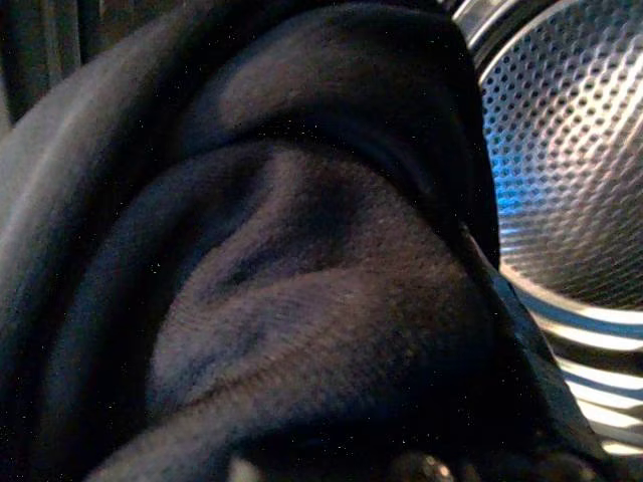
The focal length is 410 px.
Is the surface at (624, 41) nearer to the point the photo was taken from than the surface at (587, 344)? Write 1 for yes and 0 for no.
1
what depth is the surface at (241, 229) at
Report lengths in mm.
60 millimeters
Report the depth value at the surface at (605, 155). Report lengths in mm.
403 millimeters
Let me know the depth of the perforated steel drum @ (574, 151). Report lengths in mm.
418 millimeters
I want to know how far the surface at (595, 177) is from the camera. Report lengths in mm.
412 millimeters
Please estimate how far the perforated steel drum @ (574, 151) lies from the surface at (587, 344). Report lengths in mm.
201 millimeters
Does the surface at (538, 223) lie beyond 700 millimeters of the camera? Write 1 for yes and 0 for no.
0
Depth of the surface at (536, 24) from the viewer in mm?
402 millimeters
